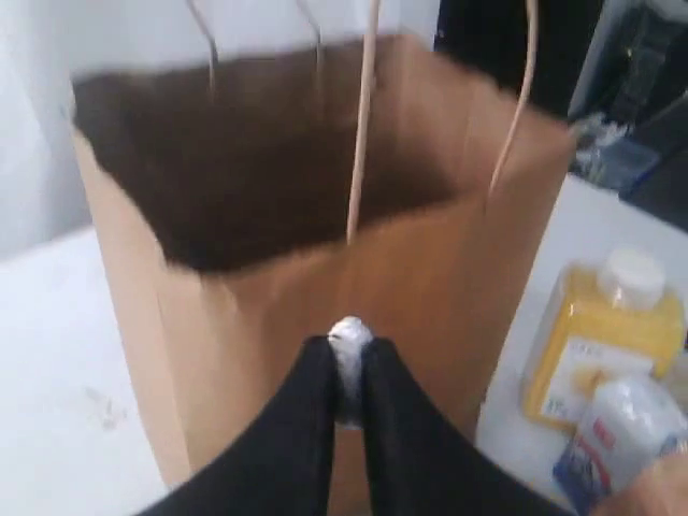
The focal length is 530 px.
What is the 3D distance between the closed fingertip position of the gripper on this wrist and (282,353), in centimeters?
7.8

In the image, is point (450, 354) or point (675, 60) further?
point (675, 60)

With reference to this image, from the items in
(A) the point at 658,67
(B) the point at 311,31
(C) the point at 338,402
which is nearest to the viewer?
(C) the point at 338,402

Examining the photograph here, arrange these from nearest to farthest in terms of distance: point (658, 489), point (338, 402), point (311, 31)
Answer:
point (338, 402), point (658, 489), point (311, 31)

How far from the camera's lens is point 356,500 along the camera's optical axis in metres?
0.303

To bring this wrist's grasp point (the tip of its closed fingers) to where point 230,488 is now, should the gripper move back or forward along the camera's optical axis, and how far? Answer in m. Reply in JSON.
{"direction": "back", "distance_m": 0.056}

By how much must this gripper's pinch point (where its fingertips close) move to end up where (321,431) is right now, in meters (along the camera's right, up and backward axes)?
(-0.005, 0.002, 0.039)

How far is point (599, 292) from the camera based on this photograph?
373 mm

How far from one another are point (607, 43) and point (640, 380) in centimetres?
250.6

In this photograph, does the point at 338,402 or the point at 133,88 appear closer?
the point at 338,402

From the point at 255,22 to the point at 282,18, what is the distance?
4.2cm

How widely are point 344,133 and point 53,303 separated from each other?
356mm

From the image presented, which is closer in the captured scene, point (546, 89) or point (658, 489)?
point (658, 489)

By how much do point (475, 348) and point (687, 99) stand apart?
313.6 centimetres

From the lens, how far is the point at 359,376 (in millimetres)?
100

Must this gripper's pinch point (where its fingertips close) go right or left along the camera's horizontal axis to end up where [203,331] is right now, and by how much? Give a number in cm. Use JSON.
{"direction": "left", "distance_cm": 4.9}

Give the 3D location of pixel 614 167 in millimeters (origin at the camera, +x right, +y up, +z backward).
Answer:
(1091, 270, -2145)

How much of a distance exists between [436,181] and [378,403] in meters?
0.296

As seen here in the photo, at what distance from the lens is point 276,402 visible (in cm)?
8.9

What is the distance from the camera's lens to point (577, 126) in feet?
8.002

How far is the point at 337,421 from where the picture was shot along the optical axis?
0.082 m

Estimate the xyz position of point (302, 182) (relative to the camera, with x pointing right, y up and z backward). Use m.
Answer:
(-0.029, 0.038, -0.379)

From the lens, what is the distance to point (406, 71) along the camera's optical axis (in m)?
0.349

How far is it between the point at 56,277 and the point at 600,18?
7.972 feet

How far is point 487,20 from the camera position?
2.594 meters

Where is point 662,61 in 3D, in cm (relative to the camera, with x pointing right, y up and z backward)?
(145.2, 78.3, -242.5)

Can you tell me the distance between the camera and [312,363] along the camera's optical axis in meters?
0.101
